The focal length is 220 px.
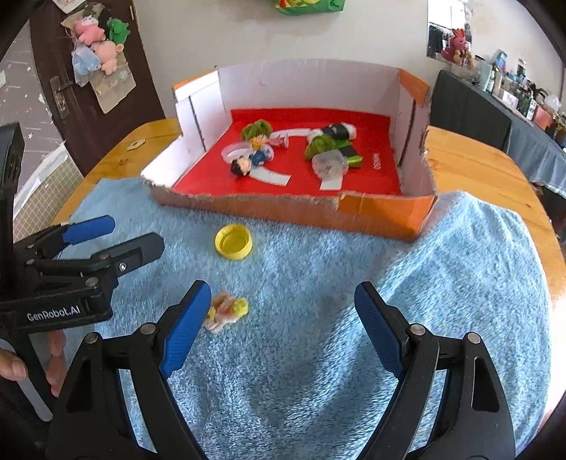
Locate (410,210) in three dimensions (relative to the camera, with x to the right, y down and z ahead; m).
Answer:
(0.090, -0.011, 0.133)

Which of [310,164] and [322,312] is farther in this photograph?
[310,164]

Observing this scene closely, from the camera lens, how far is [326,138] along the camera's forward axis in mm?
224

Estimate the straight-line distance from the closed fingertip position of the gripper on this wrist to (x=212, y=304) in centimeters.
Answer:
5.3

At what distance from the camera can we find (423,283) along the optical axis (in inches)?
5.41

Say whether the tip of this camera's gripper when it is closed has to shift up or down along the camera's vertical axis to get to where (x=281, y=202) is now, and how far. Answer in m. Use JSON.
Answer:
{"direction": "up", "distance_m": 0.053}

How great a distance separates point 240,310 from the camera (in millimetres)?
136

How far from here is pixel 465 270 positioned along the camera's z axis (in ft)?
0.449

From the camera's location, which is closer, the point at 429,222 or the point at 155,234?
the point at 155,234

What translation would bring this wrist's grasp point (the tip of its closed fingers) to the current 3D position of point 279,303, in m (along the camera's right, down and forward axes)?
(-0.003, 0.018, 0.019)

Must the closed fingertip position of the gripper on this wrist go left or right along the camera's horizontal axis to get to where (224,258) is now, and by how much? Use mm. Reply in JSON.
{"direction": "left", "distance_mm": 48}

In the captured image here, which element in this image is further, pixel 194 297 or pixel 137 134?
pixel 137 134

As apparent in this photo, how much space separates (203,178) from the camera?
0.806 ft

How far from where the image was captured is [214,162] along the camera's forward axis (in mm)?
268

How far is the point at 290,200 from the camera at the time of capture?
0.145 m

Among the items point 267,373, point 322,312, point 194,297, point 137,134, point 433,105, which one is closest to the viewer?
point 194,297

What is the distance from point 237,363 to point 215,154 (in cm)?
25.8

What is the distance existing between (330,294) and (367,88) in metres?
0.269

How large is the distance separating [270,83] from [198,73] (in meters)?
1.215

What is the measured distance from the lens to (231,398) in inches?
4.14

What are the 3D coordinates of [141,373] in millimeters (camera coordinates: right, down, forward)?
(-44, 46, 46)

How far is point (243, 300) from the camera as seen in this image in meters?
0.143

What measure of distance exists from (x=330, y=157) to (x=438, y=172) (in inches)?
6.19

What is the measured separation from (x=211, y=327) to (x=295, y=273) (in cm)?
7.3

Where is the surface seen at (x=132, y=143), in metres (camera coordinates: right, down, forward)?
(-0.351, -0.194, 0.401)

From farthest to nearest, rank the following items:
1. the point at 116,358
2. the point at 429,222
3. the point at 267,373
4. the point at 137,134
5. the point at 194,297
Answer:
1. the point at 137,134
2. the point at 429,222
3. the point at 267,373
4. the point at 194,297
5. the point at 116,358

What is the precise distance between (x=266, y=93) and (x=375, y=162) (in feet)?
0.632
